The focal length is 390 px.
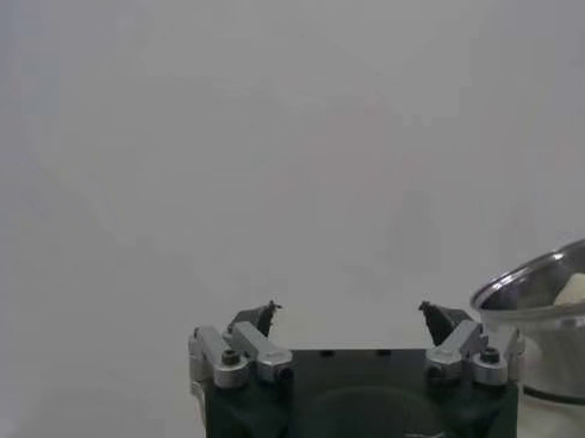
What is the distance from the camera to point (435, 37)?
2.125 ft

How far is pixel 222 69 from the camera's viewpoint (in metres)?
0.633

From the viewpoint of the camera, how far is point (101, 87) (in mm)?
630

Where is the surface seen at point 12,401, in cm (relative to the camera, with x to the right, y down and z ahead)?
(-41.4, 27.2, 61.7)

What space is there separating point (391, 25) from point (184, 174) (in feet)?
1.389

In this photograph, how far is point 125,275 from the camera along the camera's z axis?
0.620 m

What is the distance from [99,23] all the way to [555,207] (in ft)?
2.605

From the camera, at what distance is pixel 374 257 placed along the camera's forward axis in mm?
617

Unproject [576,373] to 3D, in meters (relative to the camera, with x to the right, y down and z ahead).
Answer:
(0.205, 0.112, 0.263)

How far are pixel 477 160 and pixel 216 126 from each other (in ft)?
1.415

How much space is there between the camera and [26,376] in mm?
618

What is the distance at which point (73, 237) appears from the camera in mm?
623

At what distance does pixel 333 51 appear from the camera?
642 millimetres

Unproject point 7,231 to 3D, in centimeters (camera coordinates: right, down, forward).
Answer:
(-42.5, 1.9, 62.4)

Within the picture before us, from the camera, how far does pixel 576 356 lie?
260mm

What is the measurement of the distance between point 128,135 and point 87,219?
0.143 m

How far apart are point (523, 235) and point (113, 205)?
65.9cm

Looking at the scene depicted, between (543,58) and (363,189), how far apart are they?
40.1 centimetres
